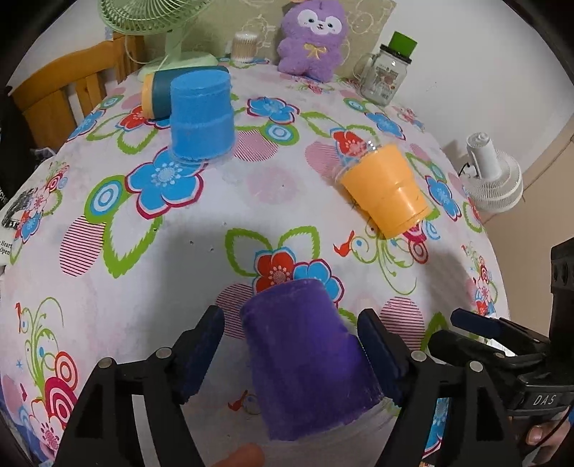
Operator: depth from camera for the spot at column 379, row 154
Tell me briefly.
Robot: The distance between the lens and the spot at column 379, row 154 is 0.158 m.
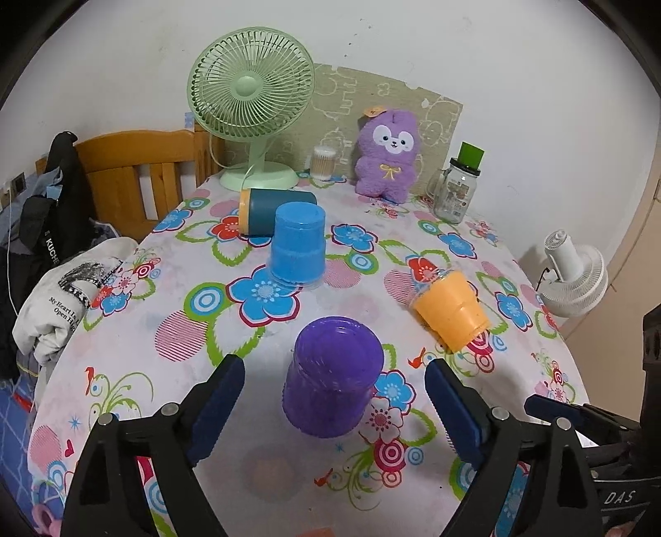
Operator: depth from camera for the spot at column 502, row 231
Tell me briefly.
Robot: The distance between the lens and the spot at column 502, row 231 is 0.685 m.
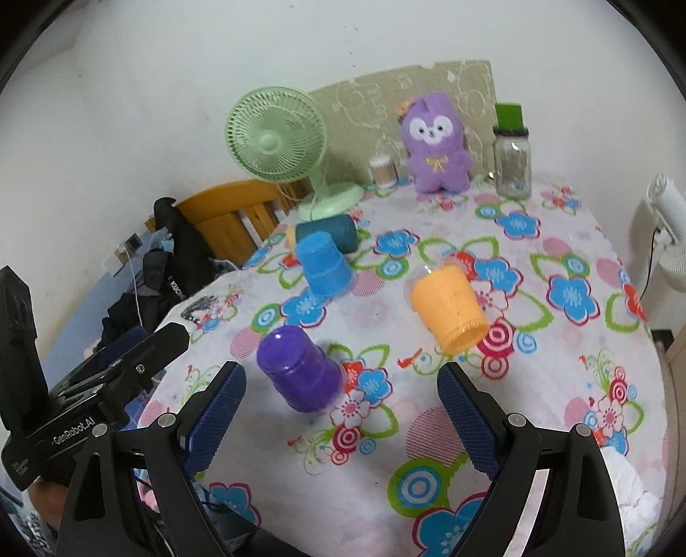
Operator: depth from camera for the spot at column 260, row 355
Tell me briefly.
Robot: The distance between the lens and the spot at column 260, row 355 is 0.231 m.
